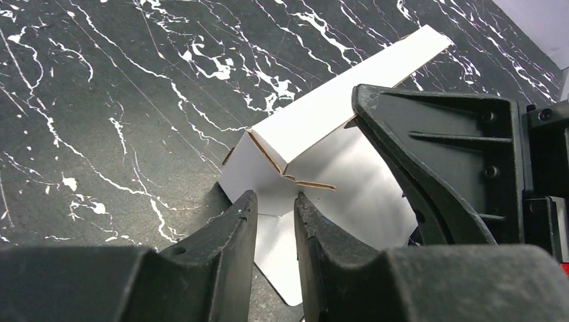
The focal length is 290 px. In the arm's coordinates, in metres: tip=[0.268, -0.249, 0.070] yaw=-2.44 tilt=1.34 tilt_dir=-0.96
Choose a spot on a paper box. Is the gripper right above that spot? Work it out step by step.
Paper box: pixel (302, 152)
Spot straight below the gripper: (245, 222)
Offset right in the image ≈ 0.002 m
Offset up in the image ≈ 0.012 m
Image right, in the arm's axes = (cos(yaw), sin(yaw)) = (cos(-2.44), sin(-2.44)) = (-0.764, -0.645)
Image up, in the arm's axes = (-sin(yaw), cos(yaw)) = (0.645, -0.764)
Move = offset right * image right + offset up * image up = 0.002 * (-0.764, -0.645) + 0.012 * (0.645, -0.764) = (0.006, -0.010) m
Goal = tip + move = (0.268, -0.249) + (0.006, -0.010) = (0.274, -0.259) m
Distance to move = sqrt(0.006^2 + (-0.010)^2) = 0.012 m
Lined up (within 0.02 m)? 0.012 < 0.02, so yes
